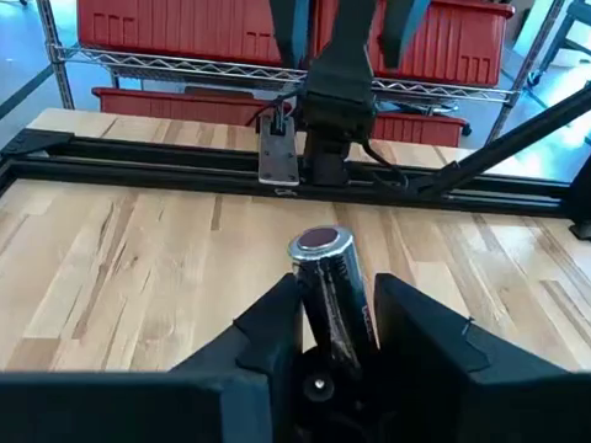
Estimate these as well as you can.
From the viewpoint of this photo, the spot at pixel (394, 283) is 0.096 m away.
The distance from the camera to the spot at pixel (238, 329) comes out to 0.072 m.
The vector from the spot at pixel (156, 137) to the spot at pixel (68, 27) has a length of 0.607 m.
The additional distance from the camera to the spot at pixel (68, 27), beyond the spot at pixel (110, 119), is 0.352 m.
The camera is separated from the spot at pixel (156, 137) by 0.564 m.
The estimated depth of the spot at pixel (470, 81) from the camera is 1.032 m.
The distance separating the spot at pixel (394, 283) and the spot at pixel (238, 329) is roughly 0.042 m.
